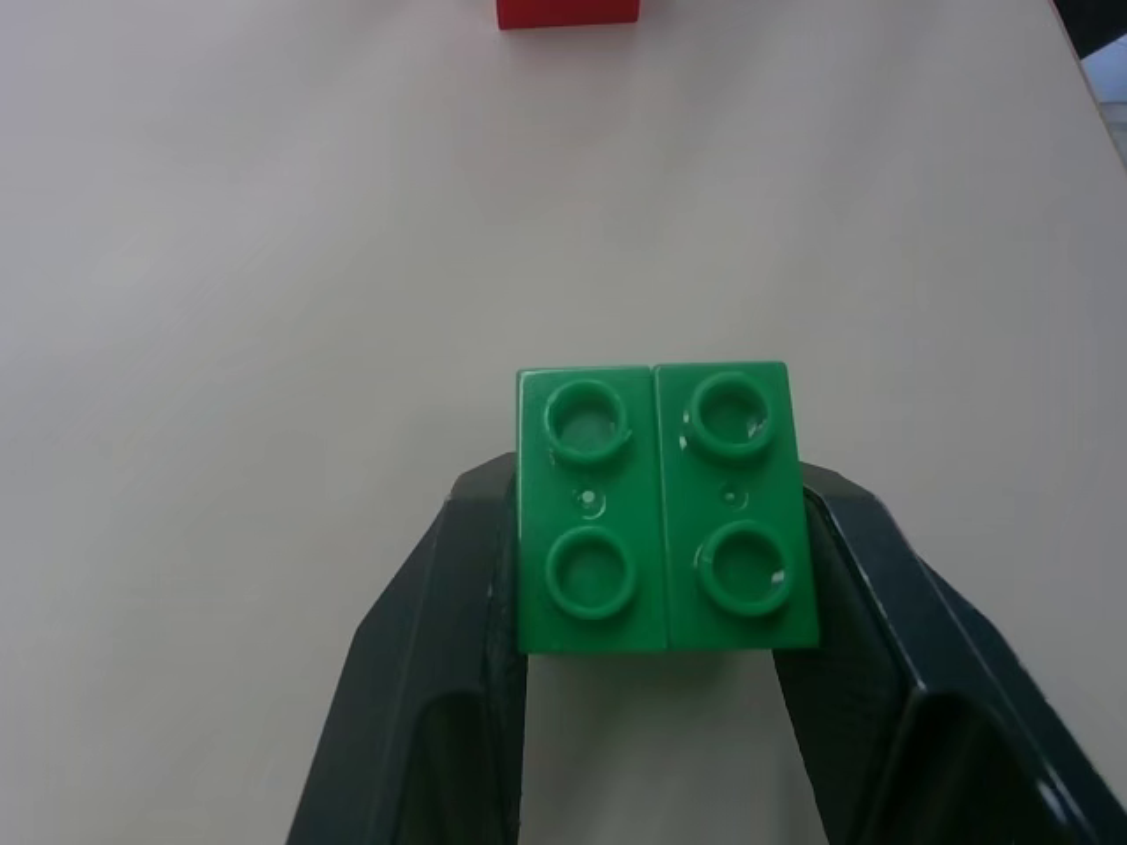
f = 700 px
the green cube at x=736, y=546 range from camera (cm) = 7.6
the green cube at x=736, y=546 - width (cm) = 1.6
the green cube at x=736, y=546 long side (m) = 0.031
